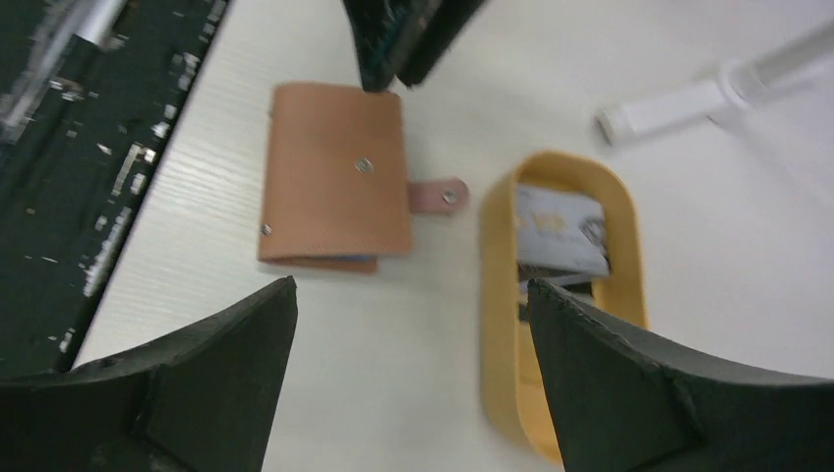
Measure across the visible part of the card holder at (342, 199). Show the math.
True span ≈ 12.2 cm
Edges: (265, 170), (467, 189)
Span in the image = √((467 − 265)² + (189 − 170)²) = 203 px
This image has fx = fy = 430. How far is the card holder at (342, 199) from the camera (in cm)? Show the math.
Depth = focal length × true span / span in the image = 430 × 12.2 / 203 = 25.8 cm
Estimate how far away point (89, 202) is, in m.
0.215
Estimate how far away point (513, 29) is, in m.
0.349
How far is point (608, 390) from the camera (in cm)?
8.2
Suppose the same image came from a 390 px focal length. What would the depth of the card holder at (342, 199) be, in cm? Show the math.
Depth = focal length × true span / span in the image = 390 × 12.2 / 203 = 23.4 cm
